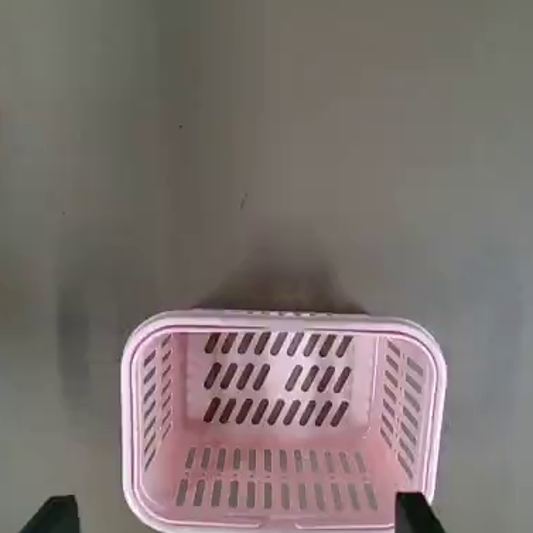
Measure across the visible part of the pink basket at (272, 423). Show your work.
True size: about 27.5 cm
Opposite edges: (123, 420), (440, 428)
Size in pixels = sqrt((440 - 123)^2 + (428 - 420)^2) = 317 px
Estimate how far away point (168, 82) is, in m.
0.56
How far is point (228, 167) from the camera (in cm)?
57.5
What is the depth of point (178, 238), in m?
0.59
